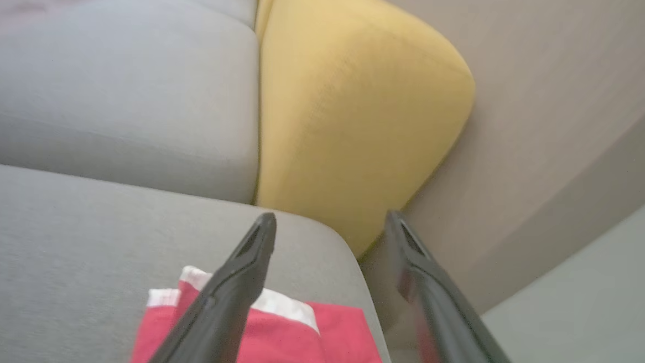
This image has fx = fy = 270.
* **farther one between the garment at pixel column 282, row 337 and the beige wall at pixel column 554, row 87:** beige wall
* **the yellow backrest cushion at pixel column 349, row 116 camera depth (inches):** 17.3
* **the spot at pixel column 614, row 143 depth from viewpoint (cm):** 32.8
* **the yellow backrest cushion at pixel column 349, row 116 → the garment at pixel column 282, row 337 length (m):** 0.326
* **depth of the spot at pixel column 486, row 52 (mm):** 524
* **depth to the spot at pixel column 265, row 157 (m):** 0.595
